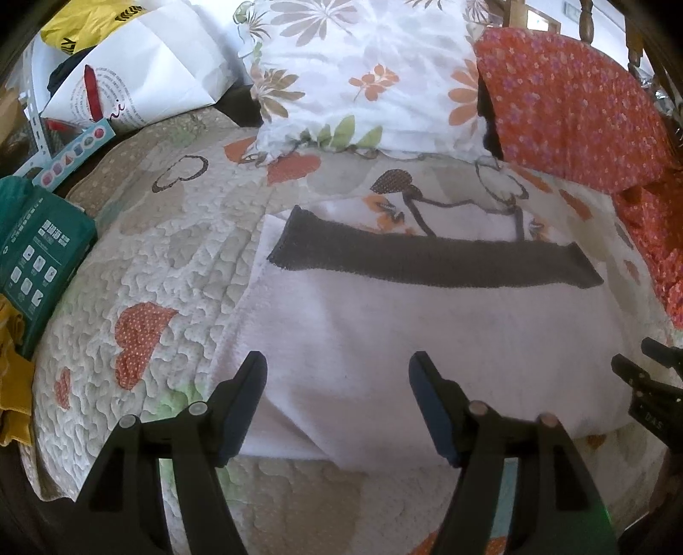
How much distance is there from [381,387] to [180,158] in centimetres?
51.3

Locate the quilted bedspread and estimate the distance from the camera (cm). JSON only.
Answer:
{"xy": [171, 265], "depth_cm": 24.9}

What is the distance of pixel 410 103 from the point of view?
32.6 cm

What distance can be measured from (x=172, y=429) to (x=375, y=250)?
0.219m

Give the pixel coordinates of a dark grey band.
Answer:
(427, 256)

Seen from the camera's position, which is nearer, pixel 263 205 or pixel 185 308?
pixel 185 308

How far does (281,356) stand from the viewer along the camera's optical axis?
18.0 cm

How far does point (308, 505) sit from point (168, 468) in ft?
0.351

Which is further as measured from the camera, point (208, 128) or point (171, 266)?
point (208, 128)

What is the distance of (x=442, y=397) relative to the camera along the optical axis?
0.080 m

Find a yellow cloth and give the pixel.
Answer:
[13,384]

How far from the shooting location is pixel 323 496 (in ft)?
0.432

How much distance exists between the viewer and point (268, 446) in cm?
14.7

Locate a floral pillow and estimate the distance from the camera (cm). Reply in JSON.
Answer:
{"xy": [363, 73], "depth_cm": 31.6}

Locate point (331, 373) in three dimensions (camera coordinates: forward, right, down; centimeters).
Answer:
(17.7, -0.5, 6.0)

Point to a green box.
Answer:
(39, 252)

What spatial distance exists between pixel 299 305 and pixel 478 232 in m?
0.223

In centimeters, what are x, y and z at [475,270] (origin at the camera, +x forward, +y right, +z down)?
(22.5, 13.0, -1.6)

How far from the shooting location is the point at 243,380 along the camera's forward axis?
0.089 metres

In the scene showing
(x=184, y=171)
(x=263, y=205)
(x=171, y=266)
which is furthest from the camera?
(x=184, y=171)

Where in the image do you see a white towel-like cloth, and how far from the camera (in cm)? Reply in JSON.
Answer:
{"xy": [427, 333], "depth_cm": 19.2}

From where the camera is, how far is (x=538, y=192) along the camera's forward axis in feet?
1.144

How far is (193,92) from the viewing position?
38.6 centimetres
